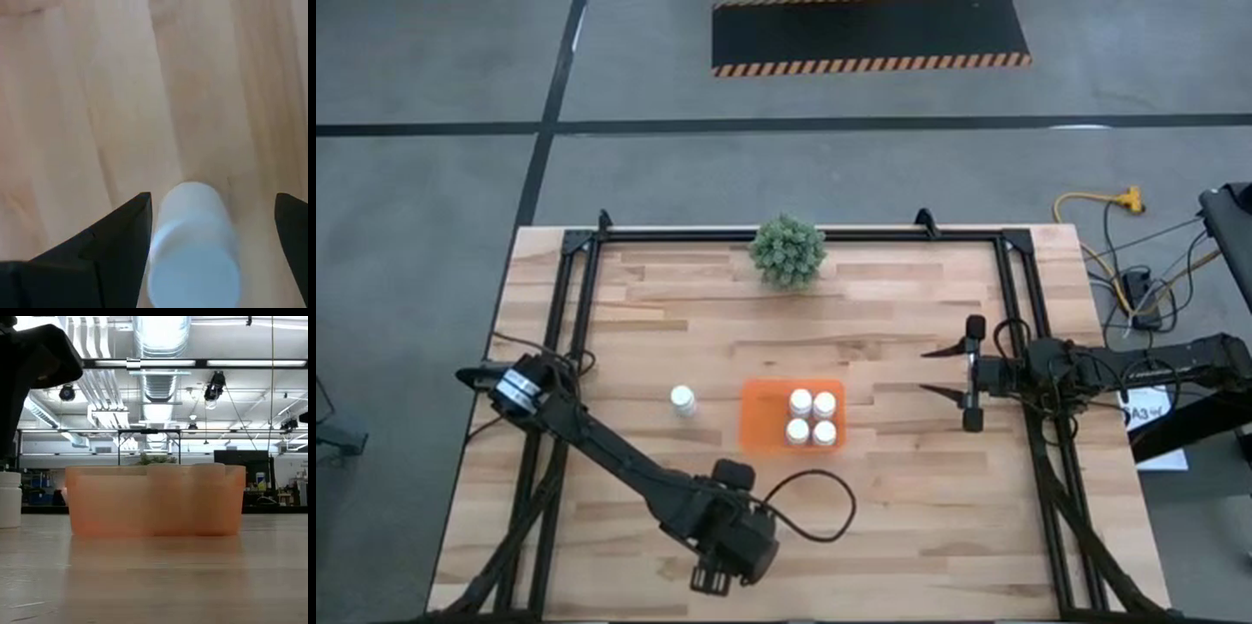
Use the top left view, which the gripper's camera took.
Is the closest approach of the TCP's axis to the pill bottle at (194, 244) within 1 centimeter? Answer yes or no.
No.
